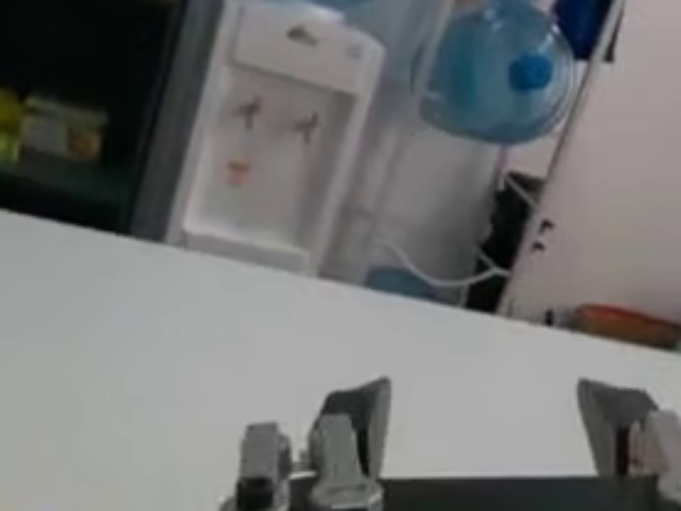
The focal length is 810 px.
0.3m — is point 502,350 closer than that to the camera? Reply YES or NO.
NO.
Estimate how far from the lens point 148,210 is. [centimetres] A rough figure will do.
163cm.
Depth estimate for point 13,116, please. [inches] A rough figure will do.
Point 13,116 sits about 65in away.
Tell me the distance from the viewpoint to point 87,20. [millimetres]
It's 1694mm away.
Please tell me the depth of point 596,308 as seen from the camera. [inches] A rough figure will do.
Approximately 86in.
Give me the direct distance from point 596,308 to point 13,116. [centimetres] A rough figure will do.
approx 151cm
